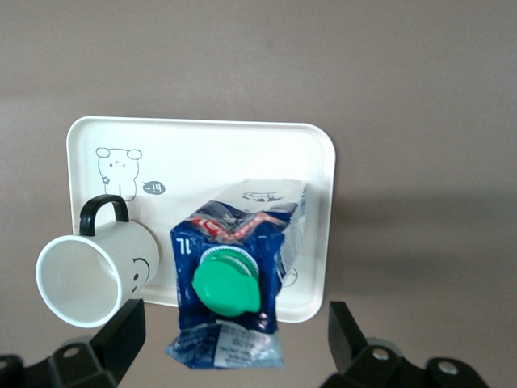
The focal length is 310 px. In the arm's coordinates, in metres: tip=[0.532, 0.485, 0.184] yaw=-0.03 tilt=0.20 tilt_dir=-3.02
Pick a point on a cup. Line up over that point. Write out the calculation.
Cup: at (93, 271)
Where the gripper would land: (239, 309)
Error right in the picture ≈ -0.212 m
Error up in the picture ≈ -0.051 m, ignoring height (the point only appears above the landing spot because of the viewpoint)
Picture right, in the arm's axes = (cos(yaw), sin(yaw)) = (cos(-0.03), sin(-0.03)) = (1.000, -0.030)
Picture up, in the arm's axes = (-sin(yaw), cos(yaw)) = (0.030, 1.000)
Move = error right × picture right + error up × picture up = -0.212 × (1.000, -0.030) + (-0.051) × (0.030, 1.000) = (-0.214, -0.045) m
New position = tip + move = (0.532, 0.485) + (-0.214, -0.045) = (0.318, 0.440) m
Length of the move = √((-0.214)² + (-0.045)²) = 0.219 m
Already lined up (within 0.02 m)? 0.219 ≥ 0.02, so no
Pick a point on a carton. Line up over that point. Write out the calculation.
Carton: at (238, 276)
Where the gripper would land: (239, 309)
Error right in the picture ≈ 0.003 m
Error up in the picture ≈ 0.023 m
Picture right, in the arm's axes = (cos(yaw), sin(yaw)) = (cos(-0.03), sin(-0.03)) = (1.000, -0.030)
Picture up, in the arm's axes = (-sin(yaw), cos(yaw)) = (0.030, 1.000)
Move = error right × picture right + error up × picture up = 0.003 × (1.000, -0.030) + 0.023 × (0.030, 1.000) = (0.004, 0.023) m
New position = tip + move = (0.532, 0.485) + (0.004, 0.023) = (0.536, 0.508) m
Length of the move = √(0.004² + 0.023²) = 0.023 m
Already lined up (within 0.02 m)? 0.023 ≥ 0.02, so no
